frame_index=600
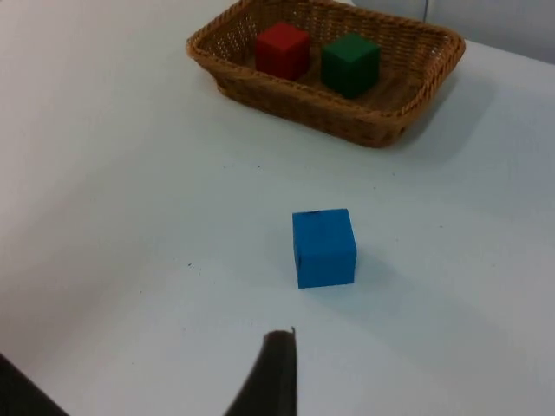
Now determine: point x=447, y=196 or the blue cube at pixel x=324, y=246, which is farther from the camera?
Point x=447, y=196
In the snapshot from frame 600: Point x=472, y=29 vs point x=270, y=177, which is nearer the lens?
Point x=270, y=177
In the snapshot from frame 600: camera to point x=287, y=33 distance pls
25.4 in
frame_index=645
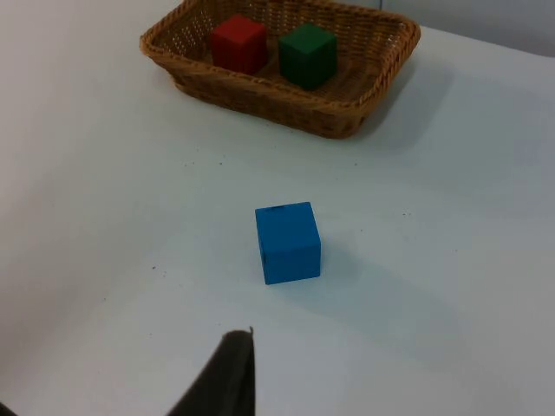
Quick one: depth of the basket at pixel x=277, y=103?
22.6 in
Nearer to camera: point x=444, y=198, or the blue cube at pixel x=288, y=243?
The blue cube at pixel x=288, y=243
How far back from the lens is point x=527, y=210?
20.0 in
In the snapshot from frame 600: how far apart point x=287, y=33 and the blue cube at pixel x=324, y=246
12.8 in
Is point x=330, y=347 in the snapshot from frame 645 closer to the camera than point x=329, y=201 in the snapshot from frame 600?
Yes
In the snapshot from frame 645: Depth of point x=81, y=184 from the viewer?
22.2 in
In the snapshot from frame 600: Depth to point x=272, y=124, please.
24.8 in
